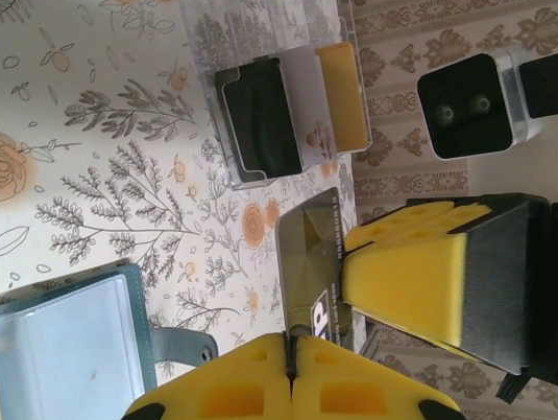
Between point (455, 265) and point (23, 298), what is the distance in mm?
176

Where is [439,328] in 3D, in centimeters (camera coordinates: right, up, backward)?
(4.8, -3.6, -12.1)

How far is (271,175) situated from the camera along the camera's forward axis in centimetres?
33.2

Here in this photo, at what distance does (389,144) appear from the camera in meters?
0.705

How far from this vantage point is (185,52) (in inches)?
11.49

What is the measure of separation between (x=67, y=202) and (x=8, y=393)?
86 mm

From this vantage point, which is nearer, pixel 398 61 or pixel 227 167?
pixel 227 167

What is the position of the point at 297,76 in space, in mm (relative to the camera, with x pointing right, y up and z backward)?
(15, 103, -316)

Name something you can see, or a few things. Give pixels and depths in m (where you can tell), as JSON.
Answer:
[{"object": "clear case", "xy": [260, 19]}, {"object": "white card", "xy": [306, 113], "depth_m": 0.327}, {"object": "yellow card", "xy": [341, 82], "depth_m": 0.332}]

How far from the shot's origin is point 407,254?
0.125 metres

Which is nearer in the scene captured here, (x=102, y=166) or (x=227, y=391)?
(x=227, y=391)

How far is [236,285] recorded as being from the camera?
13.28 inches

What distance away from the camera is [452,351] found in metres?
0.126

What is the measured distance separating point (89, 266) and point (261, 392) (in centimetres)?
17.2

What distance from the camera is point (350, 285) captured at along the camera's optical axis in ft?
0.426

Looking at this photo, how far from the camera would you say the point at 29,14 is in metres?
0.188

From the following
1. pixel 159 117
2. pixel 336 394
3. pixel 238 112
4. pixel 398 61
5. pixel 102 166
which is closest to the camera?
pixel 336 394
